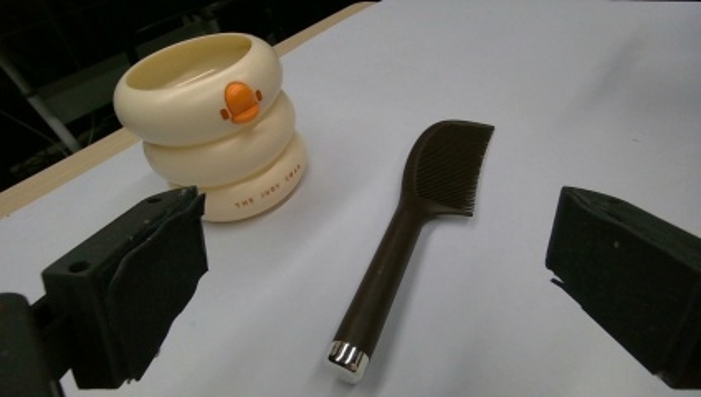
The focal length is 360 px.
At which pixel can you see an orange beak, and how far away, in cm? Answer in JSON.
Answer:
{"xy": [240, 100], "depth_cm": 19.2}

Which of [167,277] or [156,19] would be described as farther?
[156,19]

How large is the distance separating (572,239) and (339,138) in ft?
0.786

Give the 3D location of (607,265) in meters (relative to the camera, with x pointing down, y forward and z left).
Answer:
(0.013, 0.072, -0.052)

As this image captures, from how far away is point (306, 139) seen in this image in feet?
1.012

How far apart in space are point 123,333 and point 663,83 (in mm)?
398

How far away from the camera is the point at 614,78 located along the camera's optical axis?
311 millimetres

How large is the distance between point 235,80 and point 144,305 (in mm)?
151

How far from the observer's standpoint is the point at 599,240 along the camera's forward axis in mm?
73

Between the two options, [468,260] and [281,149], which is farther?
[281,149]

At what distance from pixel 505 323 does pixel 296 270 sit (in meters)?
0.115

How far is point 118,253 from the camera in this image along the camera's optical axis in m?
0.064

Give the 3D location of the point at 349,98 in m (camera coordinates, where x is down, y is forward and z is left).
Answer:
(-0.098, 0.351, 0.001)

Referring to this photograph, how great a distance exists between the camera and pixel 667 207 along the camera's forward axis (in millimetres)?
207

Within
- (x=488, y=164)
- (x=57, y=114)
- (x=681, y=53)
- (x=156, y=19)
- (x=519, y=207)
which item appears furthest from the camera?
(x=57, y=114)

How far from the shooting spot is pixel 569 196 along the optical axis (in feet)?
0.266

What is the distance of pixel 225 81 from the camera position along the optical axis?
0.626 feet

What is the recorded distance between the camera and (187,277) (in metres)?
0.085
